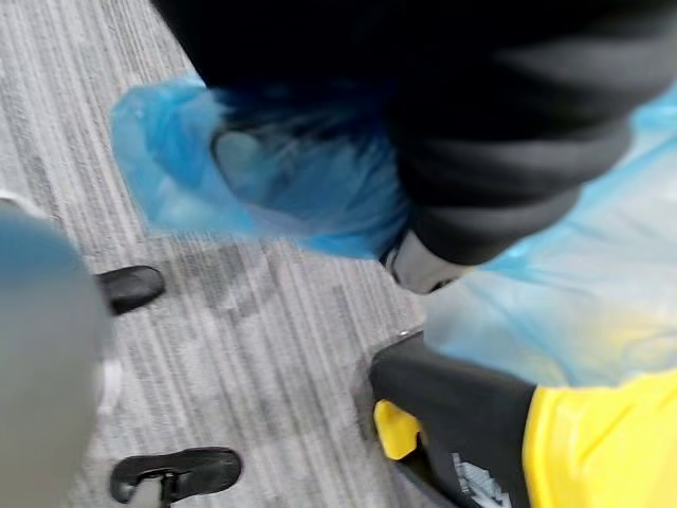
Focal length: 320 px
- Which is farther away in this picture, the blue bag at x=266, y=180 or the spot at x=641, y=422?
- the spot at x=641, y=422
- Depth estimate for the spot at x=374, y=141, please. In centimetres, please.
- It's about 7.5 cm away.
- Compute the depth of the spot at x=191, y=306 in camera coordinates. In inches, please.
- Maybe 22.0 in.
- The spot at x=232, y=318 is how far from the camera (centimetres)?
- Roughly 58.5 cm from the viewpoint.
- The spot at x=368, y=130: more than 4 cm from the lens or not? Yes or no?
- yes
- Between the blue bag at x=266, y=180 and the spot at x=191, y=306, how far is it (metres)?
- Close to 0.542 m.
